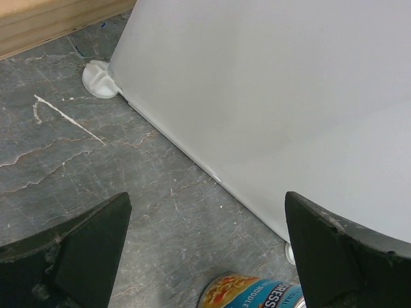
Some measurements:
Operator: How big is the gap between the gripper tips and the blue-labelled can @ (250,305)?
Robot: 117 mm
